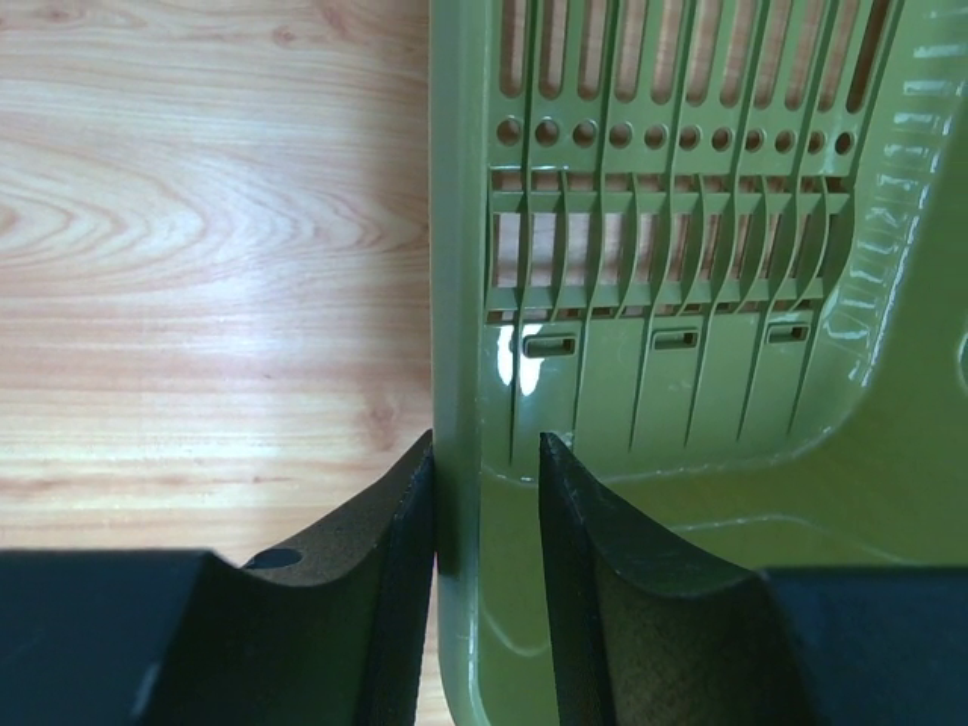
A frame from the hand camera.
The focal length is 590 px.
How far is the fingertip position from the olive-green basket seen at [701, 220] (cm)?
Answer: 17.5
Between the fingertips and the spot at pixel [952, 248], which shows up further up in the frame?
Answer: the spot at pixel [952, 248]
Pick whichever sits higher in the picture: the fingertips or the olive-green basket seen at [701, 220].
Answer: the olive-green basket seen at [701, 220]
